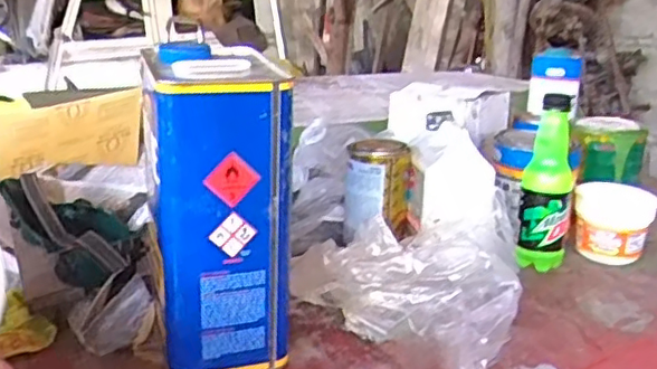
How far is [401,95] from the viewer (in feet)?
3.13

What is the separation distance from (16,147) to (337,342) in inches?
23.37

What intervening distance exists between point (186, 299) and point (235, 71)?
0.619ft

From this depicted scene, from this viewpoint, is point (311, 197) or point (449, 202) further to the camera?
point (311, 197)

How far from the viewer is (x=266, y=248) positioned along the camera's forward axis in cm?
54.9

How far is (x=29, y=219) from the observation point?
68.4 cm

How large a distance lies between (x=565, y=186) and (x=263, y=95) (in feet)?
1.38

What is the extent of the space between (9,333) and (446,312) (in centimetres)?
39.4

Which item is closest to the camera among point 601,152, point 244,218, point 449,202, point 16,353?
point 244,218

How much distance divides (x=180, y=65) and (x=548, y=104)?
0.41 meters

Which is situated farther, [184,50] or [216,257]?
[184,50]

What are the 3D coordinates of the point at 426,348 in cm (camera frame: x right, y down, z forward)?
(8.8, 14.7, 62.4)

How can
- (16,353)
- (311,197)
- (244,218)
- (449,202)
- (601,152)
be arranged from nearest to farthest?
1. (244,218)
2. (16,353)
3. (449,202)
4. (311,197)
5. (601,152)

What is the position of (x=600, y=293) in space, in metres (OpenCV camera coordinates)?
(0.304, 0.122, 0.774)

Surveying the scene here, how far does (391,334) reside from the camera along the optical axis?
62.9cm

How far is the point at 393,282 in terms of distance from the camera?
64.9cm

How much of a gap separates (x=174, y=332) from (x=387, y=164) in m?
0.32

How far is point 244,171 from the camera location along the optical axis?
0.52 meters

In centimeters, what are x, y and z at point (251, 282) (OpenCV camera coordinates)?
(-6.1, 7.8, 55.5)

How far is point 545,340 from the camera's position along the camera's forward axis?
26.07 inches

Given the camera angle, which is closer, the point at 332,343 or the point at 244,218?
the point at 244,218

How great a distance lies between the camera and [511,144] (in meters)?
0.85

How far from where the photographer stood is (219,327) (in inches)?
21.91
